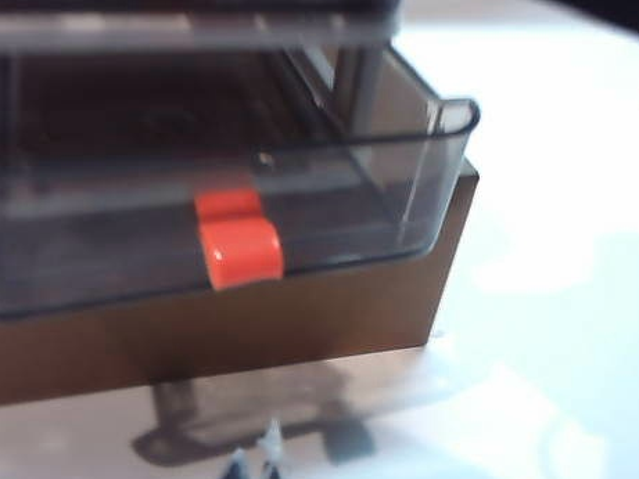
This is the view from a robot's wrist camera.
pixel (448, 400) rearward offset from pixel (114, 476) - 0.042 metres.
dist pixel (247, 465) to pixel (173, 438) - 0.030 metres.
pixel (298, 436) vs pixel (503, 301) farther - Pixel (503, 301).
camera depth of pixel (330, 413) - 0.257 metres.
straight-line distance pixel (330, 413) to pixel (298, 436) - 0.017 metres.
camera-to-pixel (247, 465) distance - 0.234 metres.
